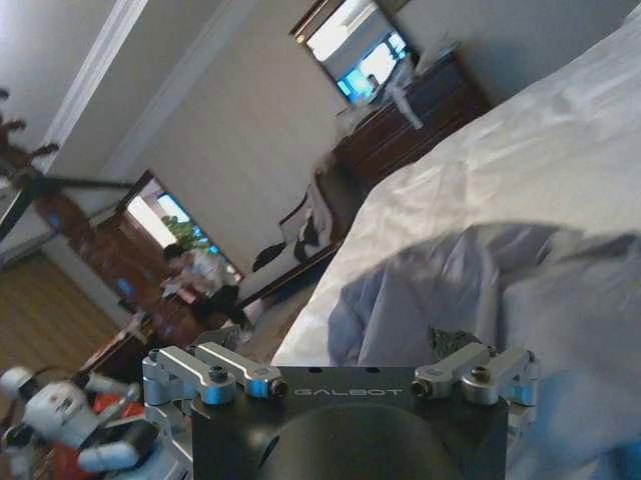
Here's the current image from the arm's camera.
Question: Can you tell how far the spot at pixel (x=106, y=81) is from the camera?
A: 3.2 meters
B: 1.7 meters
Answer: A

Question: What's the extra depth of the spot at pixel (x=148, y=436) beyond the spot at pixel (x=500, y=342)?
A: 0.7 meters
B: 1.8 meters
C: 1.1 meters
Answer: B

Question: At what distance from the camera does the spot at pixel (x=282, y=107) appear?
A: 3.8 meters
B: 2.2 meters
C: 1.3 meters
Answer: A

Question: Please tell me whether the spot at pixel (x=614, y=165) or the spot at pixel (x=397, y=107) is farther from the camera.
A: the spot at pixel (x=397, y=107)
B: the spot at pixel (x=614, y=165)
Answer: A

Question: How far is the spot at pixel (x=83, y=68) from me, looking through this camera?
A: 1.1 meters
B: 1.8 meters
C: 3.1 meters
D: 5.1 meters
Answer: C

